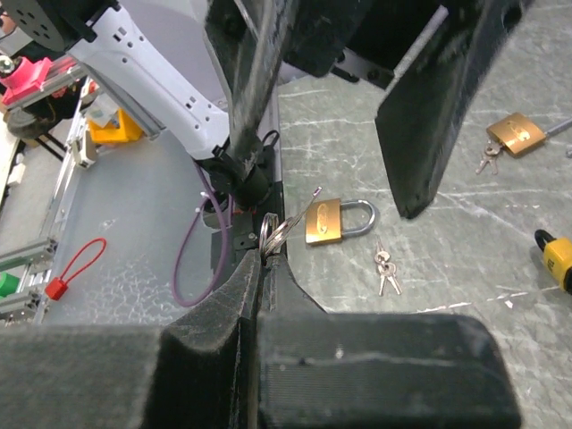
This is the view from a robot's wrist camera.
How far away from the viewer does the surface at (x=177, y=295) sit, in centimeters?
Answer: 60.2 cm
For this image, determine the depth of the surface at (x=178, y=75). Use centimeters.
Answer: 46.2 cm
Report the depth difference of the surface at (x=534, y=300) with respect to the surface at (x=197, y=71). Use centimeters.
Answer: -36.1 cm
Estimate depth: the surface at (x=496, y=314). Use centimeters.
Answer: 42.2 cm
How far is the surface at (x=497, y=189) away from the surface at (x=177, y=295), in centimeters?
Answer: 47.9 cm
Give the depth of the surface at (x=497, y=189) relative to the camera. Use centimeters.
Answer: 49.5 cm
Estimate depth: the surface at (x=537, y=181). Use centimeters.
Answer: 48.0 cm
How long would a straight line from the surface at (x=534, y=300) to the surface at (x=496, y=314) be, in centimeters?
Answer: 4.2 cm
